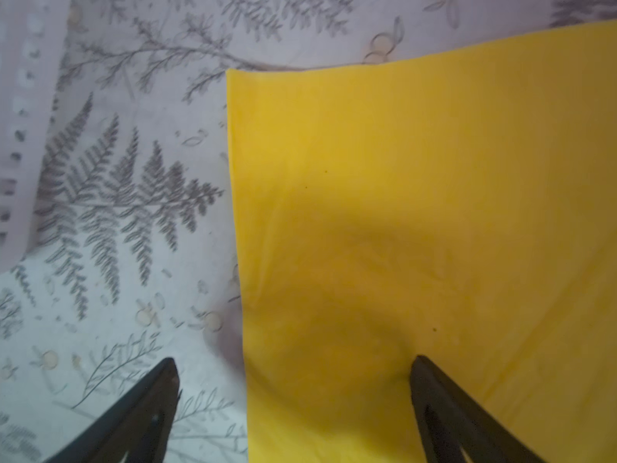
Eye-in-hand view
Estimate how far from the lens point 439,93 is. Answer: 9.9 cm.
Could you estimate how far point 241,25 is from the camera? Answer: 11.0 cm.
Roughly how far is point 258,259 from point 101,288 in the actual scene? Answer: 7.8 cm.
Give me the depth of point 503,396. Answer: 9.6 cm.
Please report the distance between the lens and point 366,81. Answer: 10.3 cm.
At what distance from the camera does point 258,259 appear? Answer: 10.7 cm.
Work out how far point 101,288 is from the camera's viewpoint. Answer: 11.7 cm.
